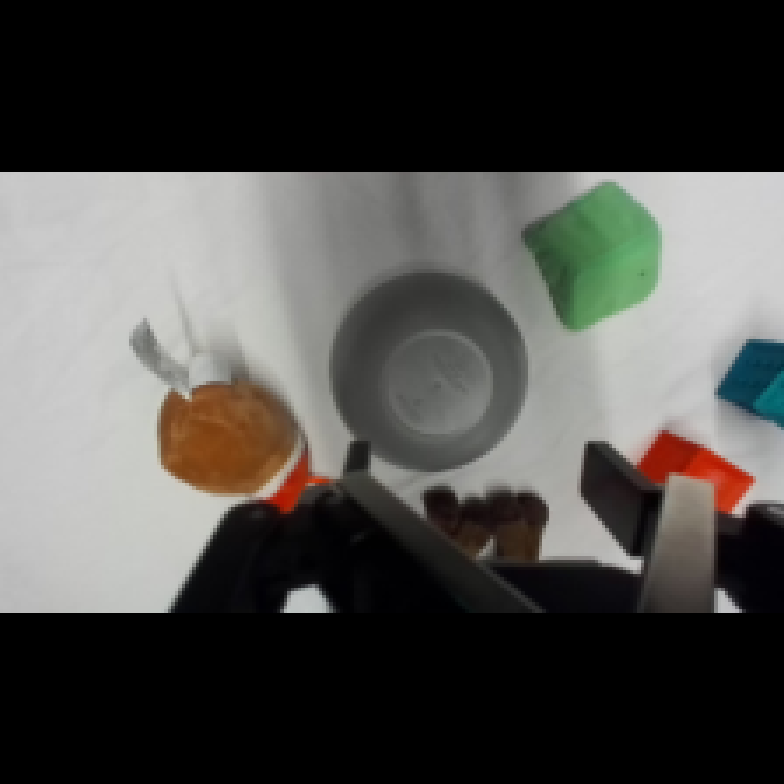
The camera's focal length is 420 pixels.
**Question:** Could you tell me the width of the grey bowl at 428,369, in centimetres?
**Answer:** About 15.6 cm, judging by the image.

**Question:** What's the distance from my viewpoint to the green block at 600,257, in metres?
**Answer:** It's roughly 0.330 m from the lens.

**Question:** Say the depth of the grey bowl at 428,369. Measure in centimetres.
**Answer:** About 31.8 cm from the camera.

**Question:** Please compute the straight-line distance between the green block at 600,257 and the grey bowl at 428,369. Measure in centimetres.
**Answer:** About 16.2 cm, straight-line.

